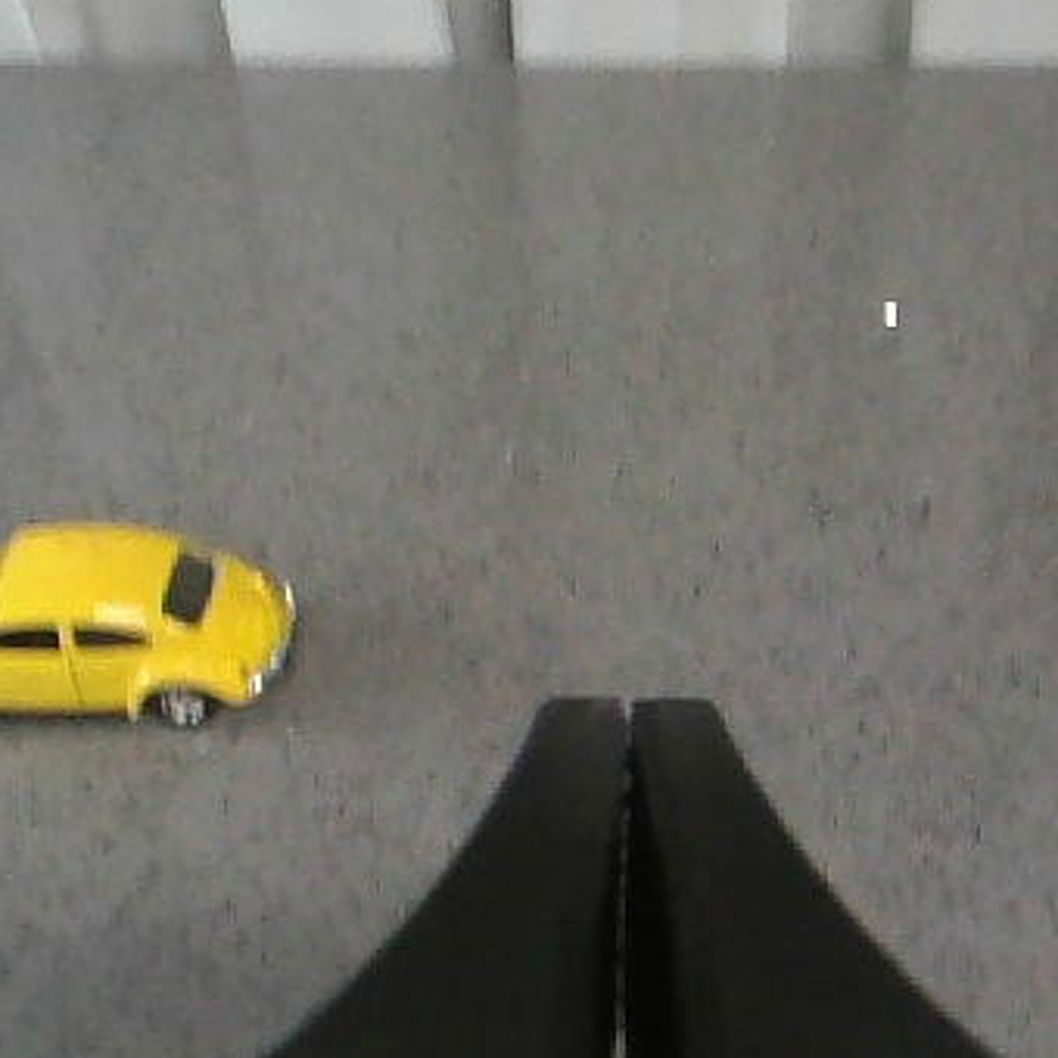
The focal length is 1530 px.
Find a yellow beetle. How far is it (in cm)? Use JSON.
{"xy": [91, 617], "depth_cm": 39.1}
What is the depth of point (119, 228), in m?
0.602
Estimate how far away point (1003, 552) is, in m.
0.458
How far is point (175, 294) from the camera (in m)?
0.564
